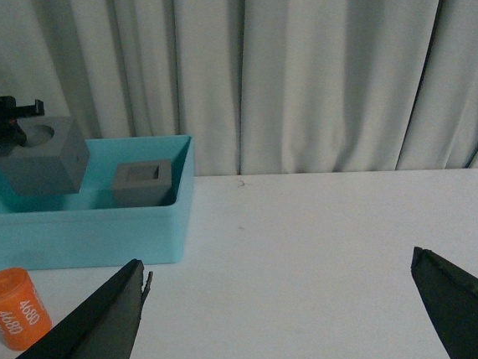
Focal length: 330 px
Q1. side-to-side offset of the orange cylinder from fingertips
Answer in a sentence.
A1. It comes to 23.7 cm left.

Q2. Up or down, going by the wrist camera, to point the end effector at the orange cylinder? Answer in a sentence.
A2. Go down.

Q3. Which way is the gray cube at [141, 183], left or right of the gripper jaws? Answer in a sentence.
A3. That's left.

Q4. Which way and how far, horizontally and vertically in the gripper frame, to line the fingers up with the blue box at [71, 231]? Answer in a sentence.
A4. Move 22.3 cm left and 19.2 cm down.

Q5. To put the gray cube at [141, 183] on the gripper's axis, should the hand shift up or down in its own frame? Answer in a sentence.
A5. Move down.

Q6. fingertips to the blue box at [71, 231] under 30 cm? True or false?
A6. false

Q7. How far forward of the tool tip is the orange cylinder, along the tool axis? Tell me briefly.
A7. 15.2 cm from the fingertips.

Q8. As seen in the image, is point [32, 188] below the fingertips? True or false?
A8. False.

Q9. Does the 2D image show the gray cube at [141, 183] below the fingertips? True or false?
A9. False.

